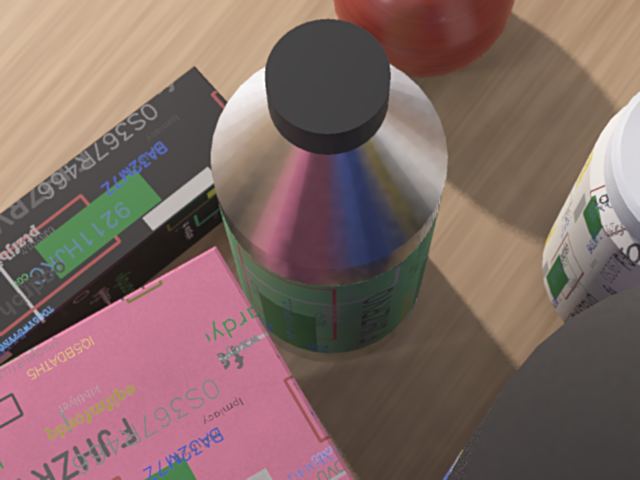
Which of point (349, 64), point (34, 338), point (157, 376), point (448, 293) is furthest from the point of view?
point (448, 293)

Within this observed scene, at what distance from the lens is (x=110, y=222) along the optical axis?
415mm

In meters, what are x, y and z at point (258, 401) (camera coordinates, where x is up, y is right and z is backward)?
(-0.035, -0.013, -0.265)

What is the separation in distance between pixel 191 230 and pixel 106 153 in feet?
0.13

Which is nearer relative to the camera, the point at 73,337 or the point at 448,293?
the point at 73,337

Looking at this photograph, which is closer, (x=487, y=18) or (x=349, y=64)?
(x=349, y=64)

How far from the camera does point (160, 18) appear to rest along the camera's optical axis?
48.0cm

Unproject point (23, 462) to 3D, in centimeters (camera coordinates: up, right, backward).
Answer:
(-4.8, -6.4, -26.2)

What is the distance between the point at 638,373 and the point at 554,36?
0.32m

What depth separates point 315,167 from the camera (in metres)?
0.30

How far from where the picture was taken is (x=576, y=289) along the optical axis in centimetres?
40.3

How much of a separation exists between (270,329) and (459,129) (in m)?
0.11

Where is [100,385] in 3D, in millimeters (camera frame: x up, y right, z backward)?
(-32, -48, -267)

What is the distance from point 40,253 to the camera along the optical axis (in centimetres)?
41.2

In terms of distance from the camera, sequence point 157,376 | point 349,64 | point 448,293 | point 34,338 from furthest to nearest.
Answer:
point 448,293 > point 34,338 > point 349,64 > point 157,376

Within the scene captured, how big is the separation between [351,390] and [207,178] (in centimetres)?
9.1

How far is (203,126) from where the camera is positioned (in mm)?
426

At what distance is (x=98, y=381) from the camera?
0.27 metres

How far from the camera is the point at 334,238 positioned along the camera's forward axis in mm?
320

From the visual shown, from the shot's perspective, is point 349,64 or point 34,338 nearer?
point 349,64

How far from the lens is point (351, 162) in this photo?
304mm

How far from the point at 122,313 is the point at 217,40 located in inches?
8.89

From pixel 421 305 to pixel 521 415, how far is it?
0.834 feet
